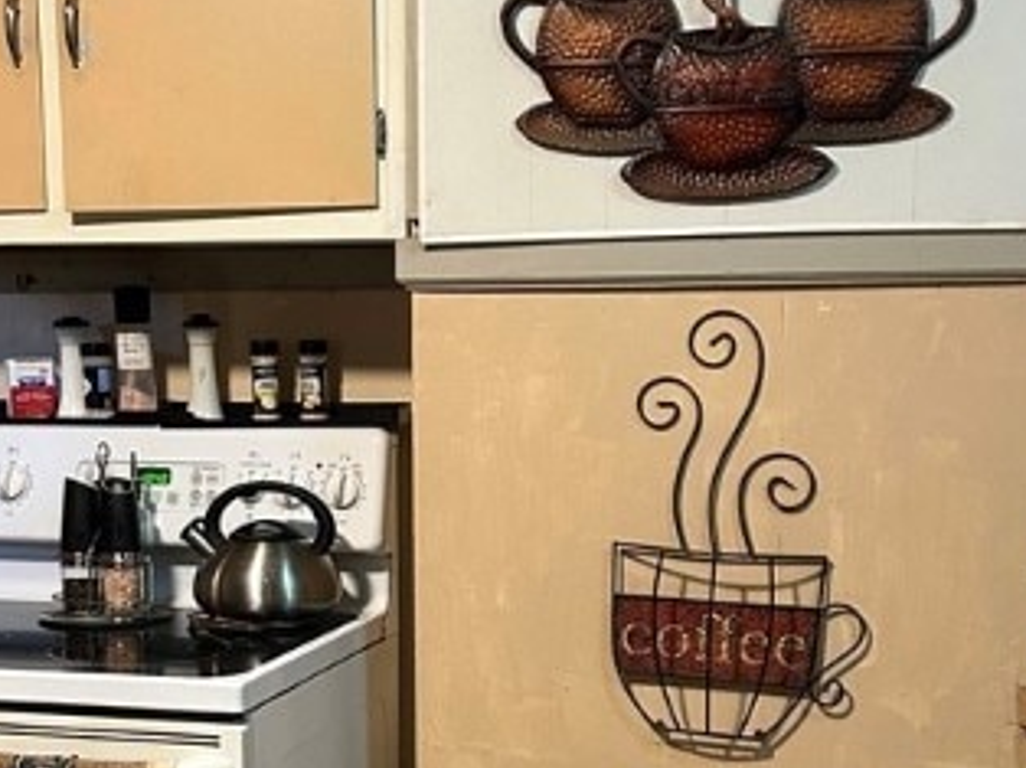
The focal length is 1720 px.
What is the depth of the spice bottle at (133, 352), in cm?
268.8
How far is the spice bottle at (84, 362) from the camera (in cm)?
271.7
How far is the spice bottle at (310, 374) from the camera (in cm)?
261.7
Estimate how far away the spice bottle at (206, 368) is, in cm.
266.8
